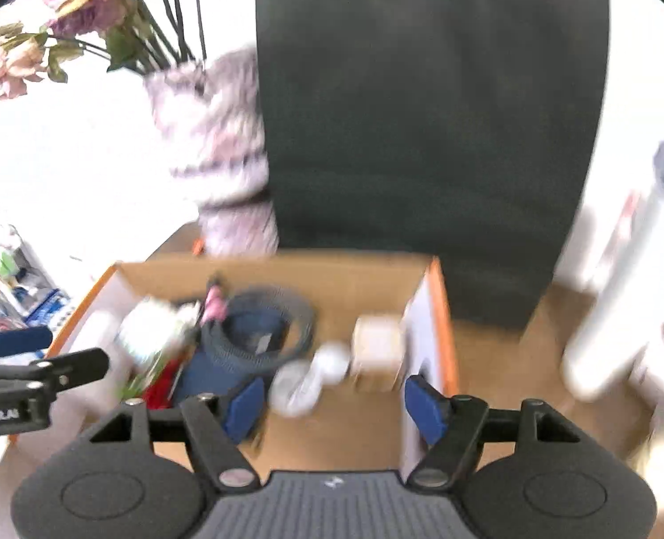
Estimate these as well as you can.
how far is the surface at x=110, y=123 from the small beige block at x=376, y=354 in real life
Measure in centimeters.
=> It's about 57.7 cm.
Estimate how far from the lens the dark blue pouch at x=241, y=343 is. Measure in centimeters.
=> The camera is 25.4 cm from the dark blue pouch at x=241, y=343.
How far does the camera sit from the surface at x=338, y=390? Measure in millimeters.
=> I'd estimate 253 mm.
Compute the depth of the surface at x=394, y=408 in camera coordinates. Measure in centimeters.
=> I'd estimate 23.7 cm.
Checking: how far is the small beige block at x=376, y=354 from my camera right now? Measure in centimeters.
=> It's 24.2 cm away.
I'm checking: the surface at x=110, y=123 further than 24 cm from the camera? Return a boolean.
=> True
